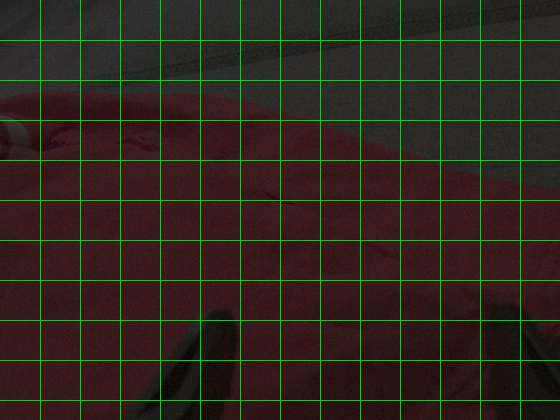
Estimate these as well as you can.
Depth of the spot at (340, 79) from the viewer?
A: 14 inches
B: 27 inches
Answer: A
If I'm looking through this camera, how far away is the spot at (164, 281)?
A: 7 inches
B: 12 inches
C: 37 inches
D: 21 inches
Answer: A
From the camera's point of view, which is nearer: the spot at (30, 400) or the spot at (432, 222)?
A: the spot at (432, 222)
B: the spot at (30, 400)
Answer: B
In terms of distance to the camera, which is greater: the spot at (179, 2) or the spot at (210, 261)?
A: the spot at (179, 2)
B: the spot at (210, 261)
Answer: A
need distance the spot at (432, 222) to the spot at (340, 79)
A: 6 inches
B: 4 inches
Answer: A
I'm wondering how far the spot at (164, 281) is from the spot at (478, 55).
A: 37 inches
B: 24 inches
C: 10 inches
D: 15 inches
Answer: C
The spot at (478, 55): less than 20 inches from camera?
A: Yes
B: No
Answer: A
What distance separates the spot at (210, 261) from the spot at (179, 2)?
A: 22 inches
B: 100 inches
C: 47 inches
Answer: A
